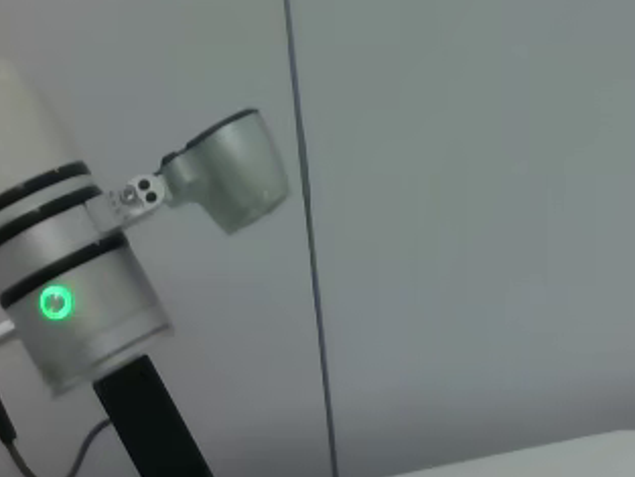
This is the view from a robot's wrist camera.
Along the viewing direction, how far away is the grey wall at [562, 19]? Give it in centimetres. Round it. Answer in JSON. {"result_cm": 83}
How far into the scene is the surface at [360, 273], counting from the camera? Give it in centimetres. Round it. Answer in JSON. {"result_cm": 84}
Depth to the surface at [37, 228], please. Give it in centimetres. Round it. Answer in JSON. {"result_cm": 48}
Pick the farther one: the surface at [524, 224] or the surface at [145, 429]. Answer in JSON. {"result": "surface at [524, 224]"}
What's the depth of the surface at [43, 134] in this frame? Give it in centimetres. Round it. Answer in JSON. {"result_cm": 50}
